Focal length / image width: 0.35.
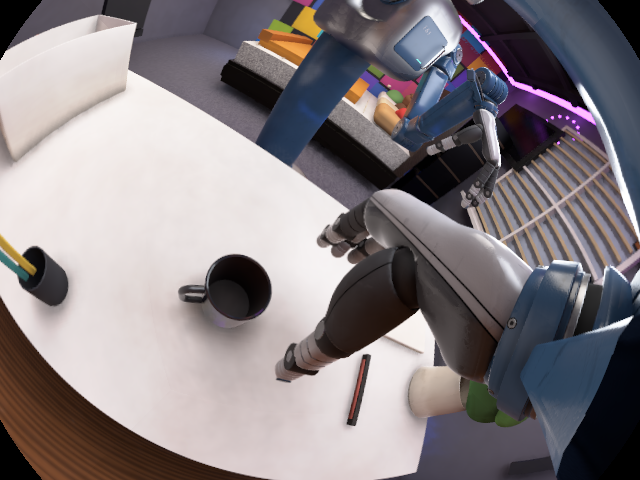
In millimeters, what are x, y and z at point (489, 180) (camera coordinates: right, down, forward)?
(394, -138, 395)

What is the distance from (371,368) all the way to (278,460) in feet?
0.91

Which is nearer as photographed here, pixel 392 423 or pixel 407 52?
pixel 392 423

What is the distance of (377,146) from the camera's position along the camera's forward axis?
1.98 meters

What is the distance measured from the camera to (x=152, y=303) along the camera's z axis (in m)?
0.26

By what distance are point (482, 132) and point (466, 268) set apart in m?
0.50

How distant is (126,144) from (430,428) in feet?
7.27

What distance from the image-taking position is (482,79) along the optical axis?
1.063 ft

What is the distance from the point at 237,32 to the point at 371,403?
15.705 ft

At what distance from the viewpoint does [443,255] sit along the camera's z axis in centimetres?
8.1

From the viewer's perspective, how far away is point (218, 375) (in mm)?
269

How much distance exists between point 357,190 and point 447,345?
7.491 feet

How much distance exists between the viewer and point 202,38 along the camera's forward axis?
7.760 ft

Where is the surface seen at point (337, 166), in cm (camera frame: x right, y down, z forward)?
(18.7, -78.7, 227.5)

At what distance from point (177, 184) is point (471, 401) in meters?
0.77

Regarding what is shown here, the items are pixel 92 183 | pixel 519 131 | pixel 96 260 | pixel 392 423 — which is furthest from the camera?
pixel 519 131

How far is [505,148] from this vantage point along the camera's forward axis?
168.3 cm

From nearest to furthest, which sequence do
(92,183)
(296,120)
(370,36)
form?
(92,183)
(370,36)
(296,120)

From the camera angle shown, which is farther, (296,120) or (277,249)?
(296,120)

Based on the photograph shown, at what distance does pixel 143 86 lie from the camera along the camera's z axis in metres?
0.41

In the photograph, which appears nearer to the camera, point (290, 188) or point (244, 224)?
point (244, 224)

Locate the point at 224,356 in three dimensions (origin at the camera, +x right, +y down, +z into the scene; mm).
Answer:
(-149, 182, 290)

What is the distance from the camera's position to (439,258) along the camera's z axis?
8.2 cm
